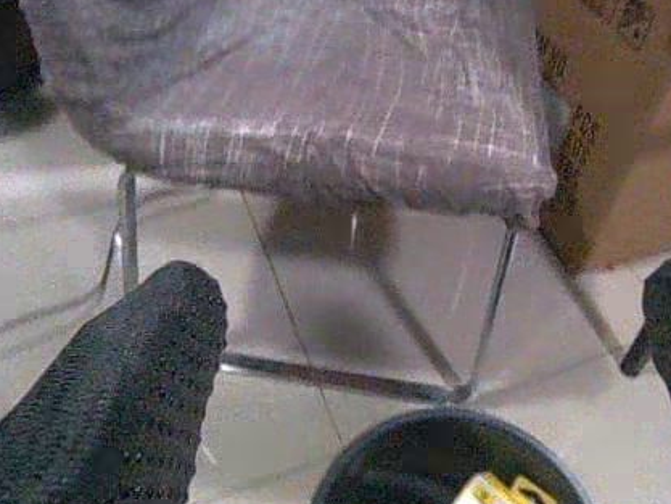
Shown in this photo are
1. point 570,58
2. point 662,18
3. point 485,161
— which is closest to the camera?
point 485,161

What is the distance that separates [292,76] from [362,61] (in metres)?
0.076

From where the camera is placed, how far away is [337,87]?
2.103 feet

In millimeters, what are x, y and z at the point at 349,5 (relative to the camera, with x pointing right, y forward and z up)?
(17, 747, 283)

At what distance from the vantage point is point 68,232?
3.403 feet

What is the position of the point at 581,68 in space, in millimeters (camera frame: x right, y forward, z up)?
(337, 870, 252)

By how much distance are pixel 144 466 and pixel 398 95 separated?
591 millimetres

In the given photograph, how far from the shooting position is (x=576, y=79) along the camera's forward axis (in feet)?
2.906

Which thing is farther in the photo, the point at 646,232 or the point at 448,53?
the point at 646,232

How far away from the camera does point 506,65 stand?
2.202 ft

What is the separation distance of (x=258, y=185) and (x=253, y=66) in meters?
0.134

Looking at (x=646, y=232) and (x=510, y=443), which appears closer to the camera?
(x=510, y=443)

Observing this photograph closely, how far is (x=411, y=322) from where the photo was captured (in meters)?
0.955

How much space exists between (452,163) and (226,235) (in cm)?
54.7

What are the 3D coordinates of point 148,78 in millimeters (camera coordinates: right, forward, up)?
(-177, 634, 166)

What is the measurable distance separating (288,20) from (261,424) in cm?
50.0

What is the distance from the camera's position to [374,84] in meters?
0.645

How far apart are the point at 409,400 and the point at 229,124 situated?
0.459m

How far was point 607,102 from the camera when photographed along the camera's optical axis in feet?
2.743

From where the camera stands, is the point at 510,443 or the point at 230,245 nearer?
the point at 510,443

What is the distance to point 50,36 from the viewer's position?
54.8cm

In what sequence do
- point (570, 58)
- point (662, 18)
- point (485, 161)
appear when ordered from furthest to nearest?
1. point (570, 58)
2. point (662, 18)
3. point (485, 161)

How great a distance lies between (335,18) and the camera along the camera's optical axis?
0.729 meters
